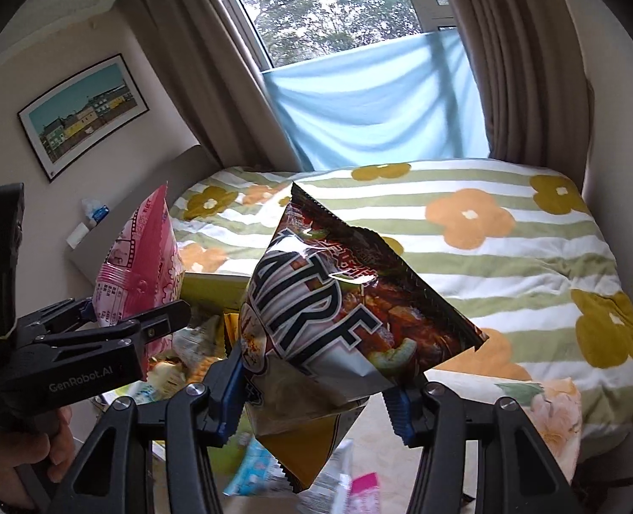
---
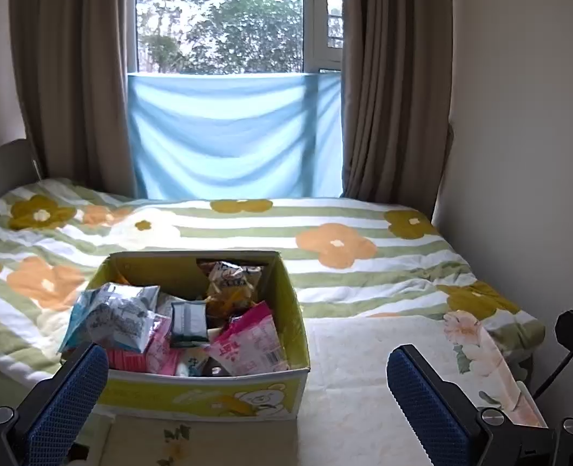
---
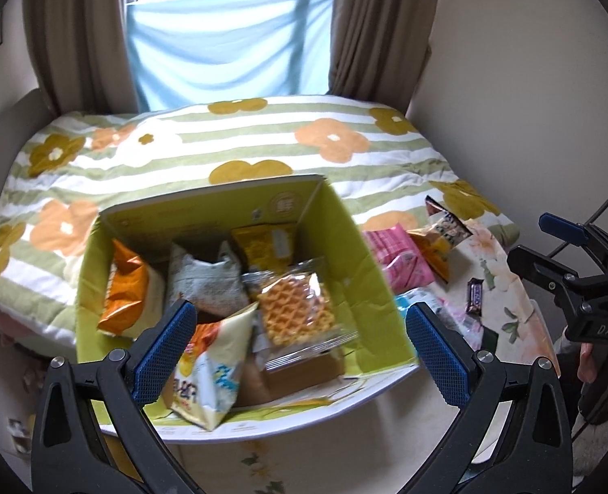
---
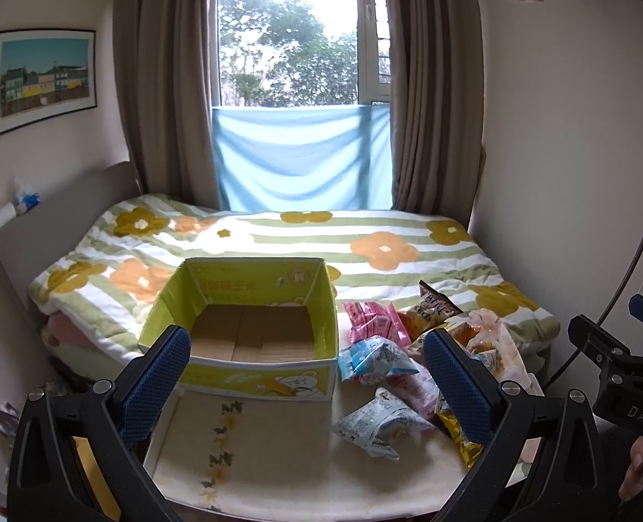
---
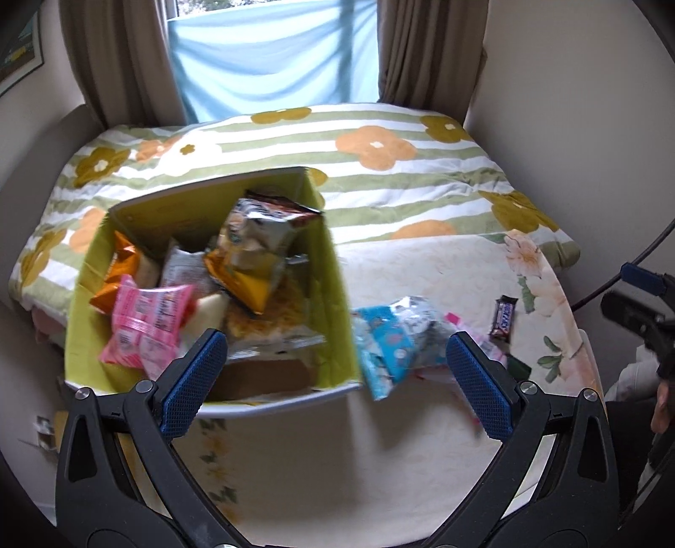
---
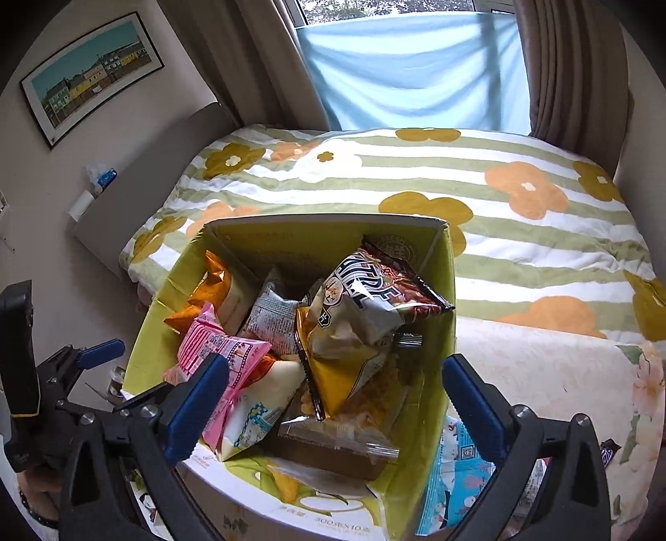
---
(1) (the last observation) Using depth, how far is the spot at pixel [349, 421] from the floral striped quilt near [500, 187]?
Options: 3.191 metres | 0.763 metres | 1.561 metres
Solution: 0.763 metres
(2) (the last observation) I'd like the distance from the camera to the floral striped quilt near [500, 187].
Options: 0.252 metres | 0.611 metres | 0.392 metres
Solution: 0.611 metres
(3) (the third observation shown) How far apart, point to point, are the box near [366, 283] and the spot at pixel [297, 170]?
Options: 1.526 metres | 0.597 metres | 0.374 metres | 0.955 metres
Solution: 0.597 metres
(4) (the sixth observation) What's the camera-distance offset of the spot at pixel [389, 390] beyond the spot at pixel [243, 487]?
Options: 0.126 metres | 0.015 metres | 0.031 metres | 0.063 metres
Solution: 0.063 metres
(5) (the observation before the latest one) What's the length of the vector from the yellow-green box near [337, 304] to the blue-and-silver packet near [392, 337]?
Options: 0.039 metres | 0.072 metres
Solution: 0.072 metres
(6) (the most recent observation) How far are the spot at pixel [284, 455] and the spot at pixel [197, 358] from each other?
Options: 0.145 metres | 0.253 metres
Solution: 0.145 metres
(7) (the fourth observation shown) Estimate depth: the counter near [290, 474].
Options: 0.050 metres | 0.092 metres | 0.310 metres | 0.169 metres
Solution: 0.310 metres
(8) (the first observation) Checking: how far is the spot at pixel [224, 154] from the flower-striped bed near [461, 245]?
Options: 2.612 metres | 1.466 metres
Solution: 1.466 metres
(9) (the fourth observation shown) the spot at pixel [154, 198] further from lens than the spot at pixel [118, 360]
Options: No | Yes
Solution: Yes
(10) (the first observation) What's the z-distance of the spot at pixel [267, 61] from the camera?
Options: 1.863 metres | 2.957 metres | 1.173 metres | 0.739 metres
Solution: 1.173 metres
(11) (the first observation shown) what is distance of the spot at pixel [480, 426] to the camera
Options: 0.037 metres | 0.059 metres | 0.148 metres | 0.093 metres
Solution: 0.059 metres
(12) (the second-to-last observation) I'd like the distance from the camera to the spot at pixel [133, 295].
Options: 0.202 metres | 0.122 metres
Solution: 0.202 metres
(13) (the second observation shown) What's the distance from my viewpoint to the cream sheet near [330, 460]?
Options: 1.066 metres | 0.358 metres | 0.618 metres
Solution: 0.358 metres
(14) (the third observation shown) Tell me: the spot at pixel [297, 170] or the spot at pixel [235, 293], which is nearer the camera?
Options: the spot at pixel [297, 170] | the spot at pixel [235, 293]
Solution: the spot at pixel [235, 293]
